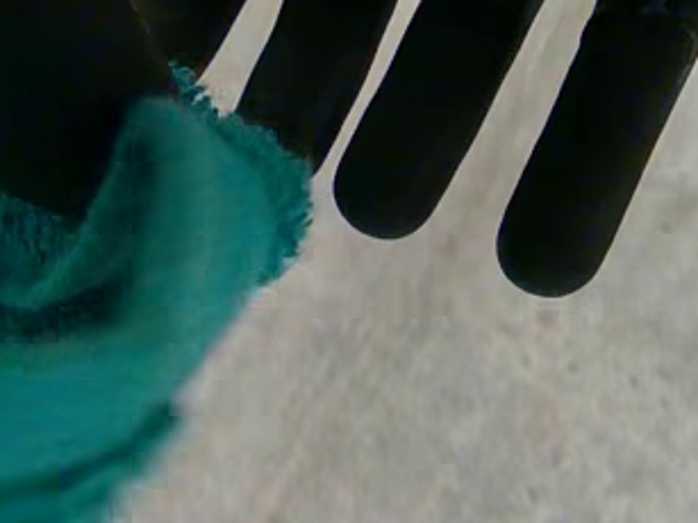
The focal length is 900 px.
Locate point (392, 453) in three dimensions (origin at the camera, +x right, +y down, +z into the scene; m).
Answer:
(0.031, 0.140, 0.659)

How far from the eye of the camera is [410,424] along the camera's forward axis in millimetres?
658

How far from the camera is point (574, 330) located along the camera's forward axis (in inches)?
24.93

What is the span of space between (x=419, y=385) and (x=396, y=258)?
0.095 m

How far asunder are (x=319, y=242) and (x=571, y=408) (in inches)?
8.64

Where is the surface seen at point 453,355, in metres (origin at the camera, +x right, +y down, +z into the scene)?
(0.074, 0.068, 0.655)

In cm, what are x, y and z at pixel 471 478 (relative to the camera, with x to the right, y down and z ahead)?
(8.6, 15.3, 64.1)

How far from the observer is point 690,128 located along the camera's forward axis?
62.8cm

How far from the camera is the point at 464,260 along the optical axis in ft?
2.168

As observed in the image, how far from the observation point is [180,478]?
70.6 centimetres

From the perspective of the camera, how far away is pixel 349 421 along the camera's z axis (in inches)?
26.45

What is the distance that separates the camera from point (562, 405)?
63.0 cm

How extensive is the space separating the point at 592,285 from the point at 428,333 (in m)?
0.118

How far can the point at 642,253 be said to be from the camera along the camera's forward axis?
627 mm

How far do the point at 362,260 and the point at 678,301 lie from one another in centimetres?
22.1

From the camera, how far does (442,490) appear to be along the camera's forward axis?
0.646 metres

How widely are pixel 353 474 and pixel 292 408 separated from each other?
0.068 metres

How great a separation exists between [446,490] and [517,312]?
5.34 inches
